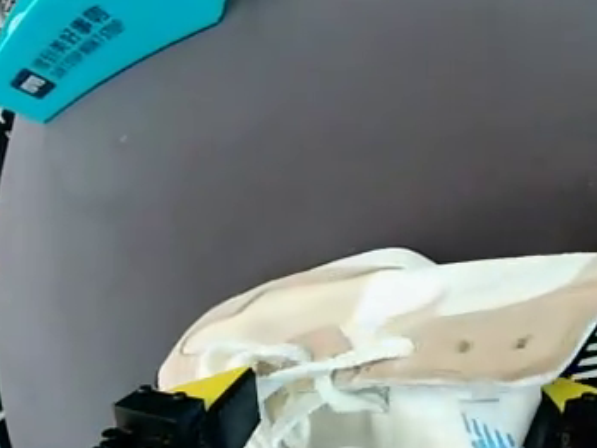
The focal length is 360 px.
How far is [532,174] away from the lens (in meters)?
0.15

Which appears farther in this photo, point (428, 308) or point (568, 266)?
point (428, 308)

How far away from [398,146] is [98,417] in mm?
357

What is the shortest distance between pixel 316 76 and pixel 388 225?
4.28 inches

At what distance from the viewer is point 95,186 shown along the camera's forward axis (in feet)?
1.04

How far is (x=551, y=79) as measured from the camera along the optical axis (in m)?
0.15

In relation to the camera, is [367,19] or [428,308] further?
[367,19]

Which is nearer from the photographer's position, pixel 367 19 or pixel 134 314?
pixel 367 19

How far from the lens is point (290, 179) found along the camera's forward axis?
21.4cm

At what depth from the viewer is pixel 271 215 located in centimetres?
21.6

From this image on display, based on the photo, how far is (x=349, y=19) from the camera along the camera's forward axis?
8.59 inches

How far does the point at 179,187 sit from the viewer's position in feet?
0.84

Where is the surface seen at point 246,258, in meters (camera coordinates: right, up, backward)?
(-0.032, -0.020, -0.220)

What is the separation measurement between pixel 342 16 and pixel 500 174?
0.15m

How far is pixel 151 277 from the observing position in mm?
258

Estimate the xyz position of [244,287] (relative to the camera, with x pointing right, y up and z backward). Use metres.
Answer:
(-0.034, -0.038, -0.217)

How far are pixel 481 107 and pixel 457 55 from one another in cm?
3.8
